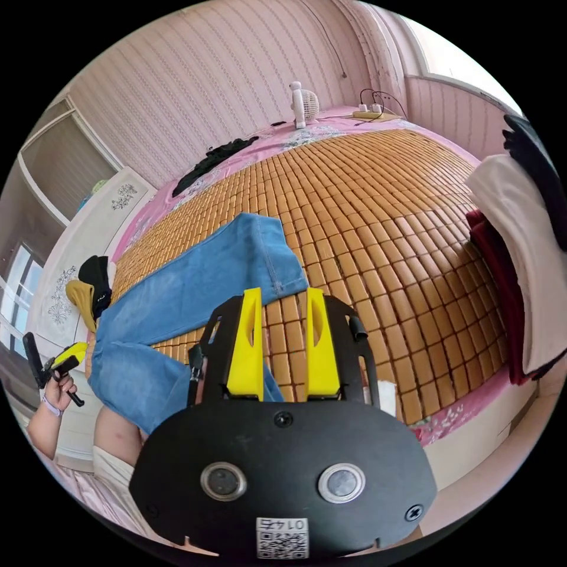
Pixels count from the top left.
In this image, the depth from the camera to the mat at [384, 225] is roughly 24.2 cm.
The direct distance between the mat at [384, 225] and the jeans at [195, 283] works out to 39.1 cm.
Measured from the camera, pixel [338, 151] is 42.5 cm away.
